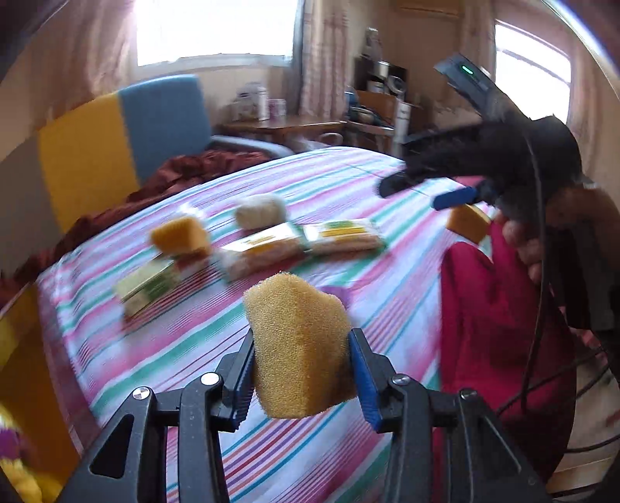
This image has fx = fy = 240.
### Compute the depth of point (162, 382) in camera coordinates.
Options: 3.2 inches | 6.1 inches
6.1 inches

### When you look at this picture and think about how far things are from the camera, which would you say is nearer, point (412, 243) or point (220, 213)?
Options: point (412, 243) | point (220, 213)
point (412, 243)

### As seen in the photo, which lies farther from the camera: point (324, 147) or point (238, 226)?
Options: point (324, 147) | point (238, 226)
point (324, 147)

### From the camera, how far is point (153, 300)?
Options: 8.4 inches | 5.7 inches
8.4 inches

### How far is point (238, 226) away from point (412, 243)?
Options: 14.3 inches | 6.3 inches | 9.5 inches | 4.2 inches
9.5 inches

### From this vantage point, how far off is point (333, 268)?
Options: 15.0 inches | 7.5 inches | 10.6 inches
10.6 inches

### Determine the distance from point (153, 300) to point (324, 147).
Options: 144.2 inches | 81.1 inches | 45.6 inches | 25.7 inches
45.6 inches

